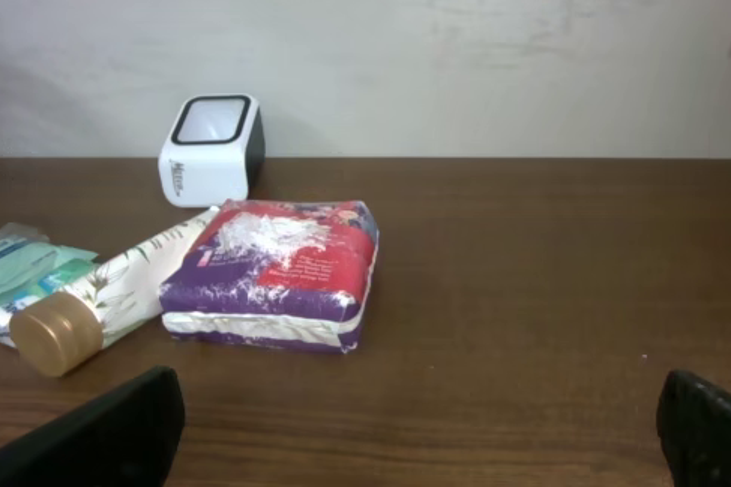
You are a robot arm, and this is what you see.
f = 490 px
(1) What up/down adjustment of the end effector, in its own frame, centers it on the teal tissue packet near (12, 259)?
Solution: It's 0.107 metres down in the gripper's frame.
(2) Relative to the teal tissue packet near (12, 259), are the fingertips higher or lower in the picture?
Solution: The fingertips are lower in the picture.
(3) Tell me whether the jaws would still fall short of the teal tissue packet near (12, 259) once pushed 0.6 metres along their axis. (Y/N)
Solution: N
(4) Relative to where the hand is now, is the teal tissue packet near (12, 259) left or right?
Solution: The answer is left.
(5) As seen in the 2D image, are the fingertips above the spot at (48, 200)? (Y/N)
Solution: N.
